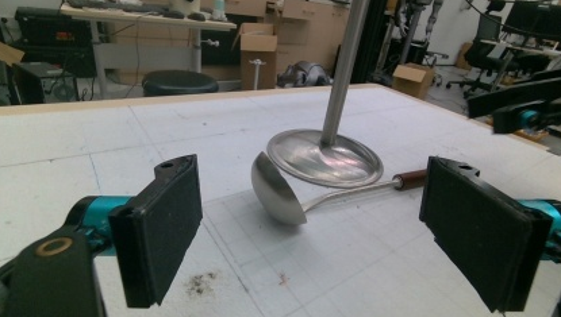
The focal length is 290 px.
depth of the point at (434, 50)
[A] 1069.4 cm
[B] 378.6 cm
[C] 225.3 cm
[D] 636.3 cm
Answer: B
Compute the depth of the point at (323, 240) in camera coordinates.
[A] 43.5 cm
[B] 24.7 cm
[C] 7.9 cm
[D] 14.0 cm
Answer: B
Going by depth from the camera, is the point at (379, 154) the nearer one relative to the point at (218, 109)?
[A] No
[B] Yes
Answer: B
